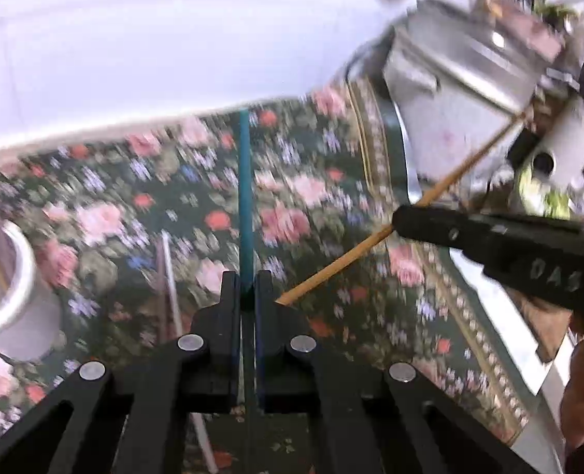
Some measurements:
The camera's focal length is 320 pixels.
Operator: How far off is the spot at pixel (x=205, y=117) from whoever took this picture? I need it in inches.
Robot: About 15.7 in
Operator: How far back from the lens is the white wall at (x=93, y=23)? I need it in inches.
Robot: About 9.1 in
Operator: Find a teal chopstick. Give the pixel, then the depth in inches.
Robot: (x=245, y=189), 5.4 in
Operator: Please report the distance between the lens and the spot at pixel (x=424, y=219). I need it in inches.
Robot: About 6.1 in
